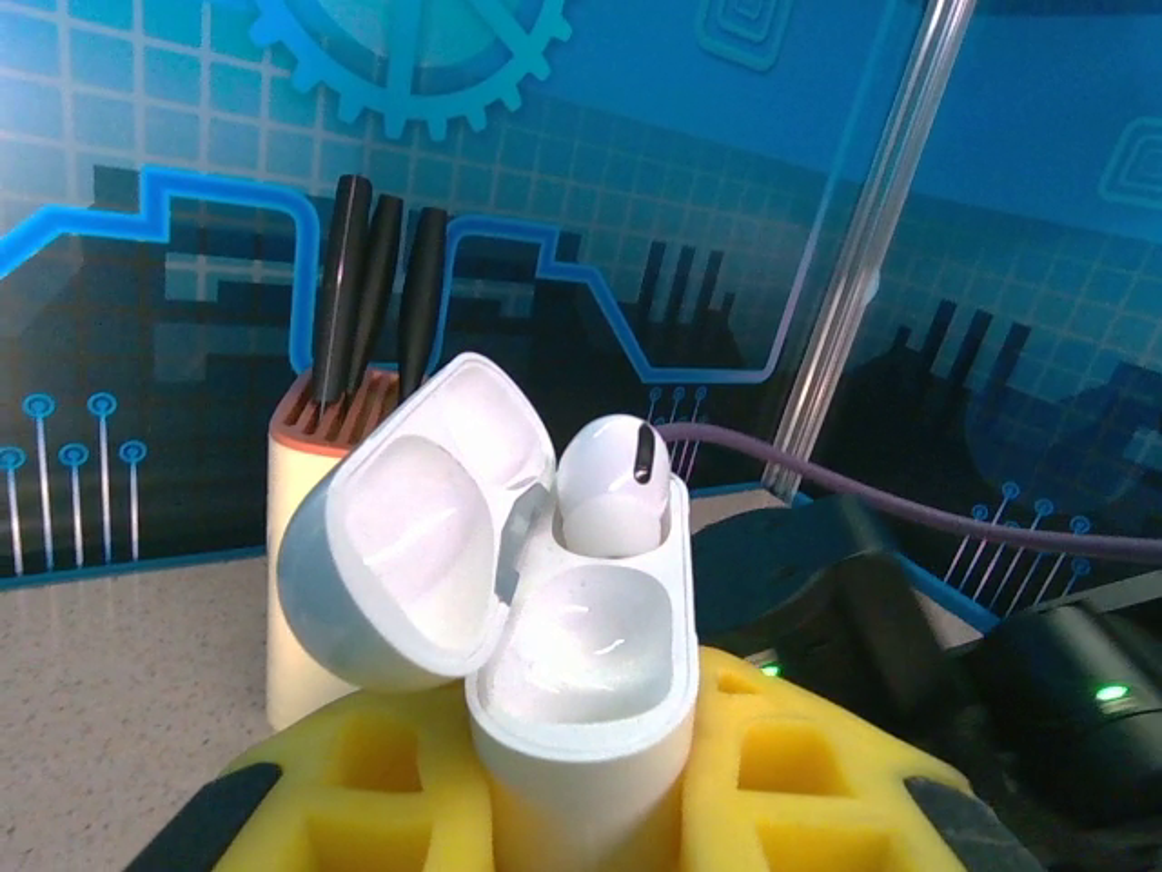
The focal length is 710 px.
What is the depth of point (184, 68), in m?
0.456
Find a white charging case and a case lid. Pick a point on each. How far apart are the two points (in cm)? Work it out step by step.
White charging case: pixel (585, 676), depth ≈ 6.7 cm
Case lid: pixel (414, 538), depth ≈ 6.6 cm
Offset across the image ≈ 2.1 cm
Depth offset = 6.7 − 6.6 = 0.1 cm
Total distance = √(offset across the image² + depth offset²) = √(2.1² + 0.1²) = 2.1 cm
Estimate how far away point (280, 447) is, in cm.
35.7
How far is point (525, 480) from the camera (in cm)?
9.5
